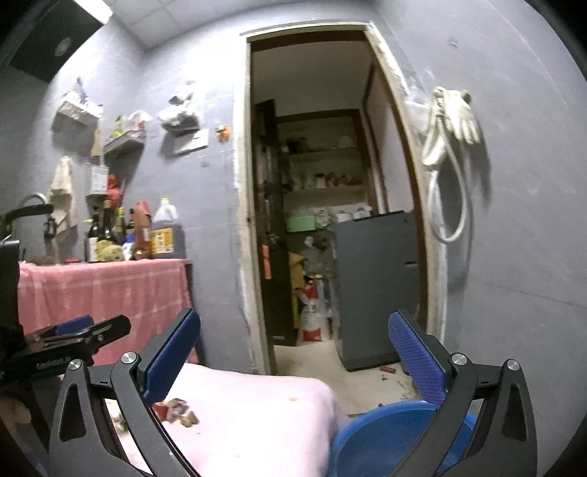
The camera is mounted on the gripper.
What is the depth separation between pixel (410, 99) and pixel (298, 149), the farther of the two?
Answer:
139.8 cm
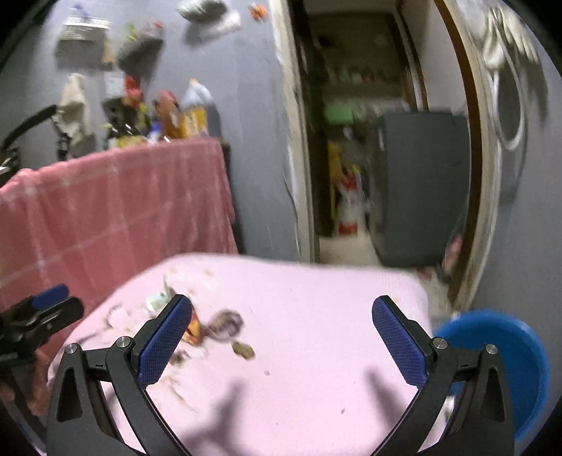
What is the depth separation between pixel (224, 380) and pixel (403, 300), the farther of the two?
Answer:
6.6 cm
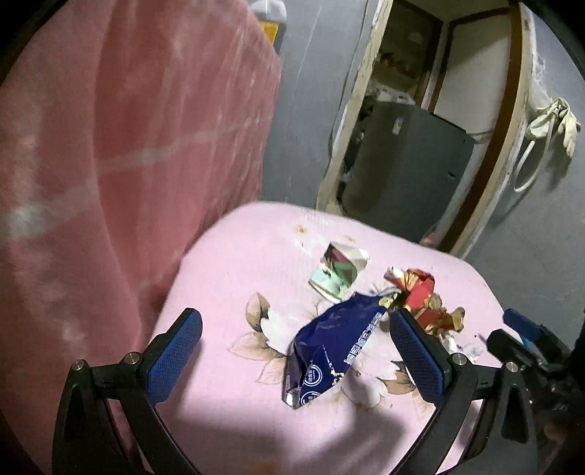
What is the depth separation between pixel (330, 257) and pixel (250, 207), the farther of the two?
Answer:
7.4 cm
